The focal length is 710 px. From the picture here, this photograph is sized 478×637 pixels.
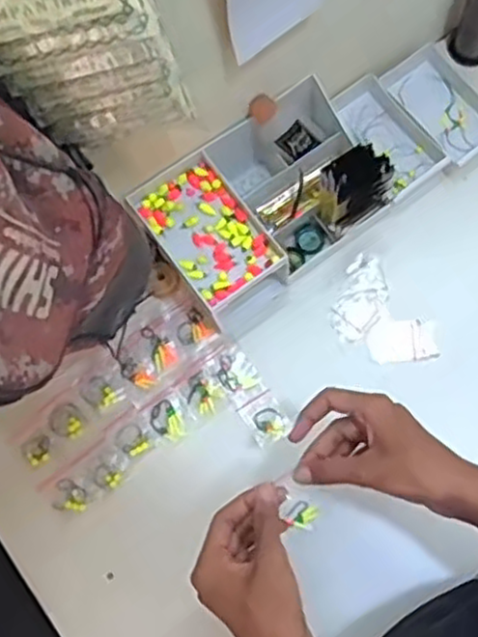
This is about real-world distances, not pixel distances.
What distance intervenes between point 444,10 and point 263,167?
31.5 cm

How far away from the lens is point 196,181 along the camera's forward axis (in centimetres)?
71.0

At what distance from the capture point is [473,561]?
2.197 ft

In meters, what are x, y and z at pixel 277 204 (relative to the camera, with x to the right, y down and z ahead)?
(0.043, -0.125, 0.774)

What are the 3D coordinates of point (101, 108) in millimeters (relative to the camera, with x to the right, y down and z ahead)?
(-88, -137, 476)

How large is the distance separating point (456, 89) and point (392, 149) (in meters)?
0.107

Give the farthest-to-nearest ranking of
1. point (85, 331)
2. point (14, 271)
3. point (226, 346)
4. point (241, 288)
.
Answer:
point (226, 346), point (241, 288), point (85, 331), point (14, 271)

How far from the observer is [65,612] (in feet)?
2.288

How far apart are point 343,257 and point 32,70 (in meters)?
0.415

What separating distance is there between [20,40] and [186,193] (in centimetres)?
32.4

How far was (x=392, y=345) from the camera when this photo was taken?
0.736m

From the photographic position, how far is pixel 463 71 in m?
0.797

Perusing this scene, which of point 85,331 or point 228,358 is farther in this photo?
point 228,358

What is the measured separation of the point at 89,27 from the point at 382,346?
45.5 cm

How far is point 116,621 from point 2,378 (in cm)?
36.9

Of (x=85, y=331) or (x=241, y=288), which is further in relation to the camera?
(x=241, y=288)

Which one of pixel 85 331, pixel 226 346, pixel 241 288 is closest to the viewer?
pixel 85 331

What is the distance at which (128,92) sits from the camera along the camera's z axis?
462 mm

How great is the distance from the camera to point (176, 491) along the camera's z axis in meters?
0.717

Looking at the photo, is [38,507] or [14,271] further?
[38,507]

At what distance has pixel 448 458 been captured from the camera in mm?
500

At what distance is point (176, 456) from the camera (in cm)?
72.3

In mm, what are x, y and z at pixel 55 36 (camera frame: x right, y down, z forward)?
(-98, -152, 394)
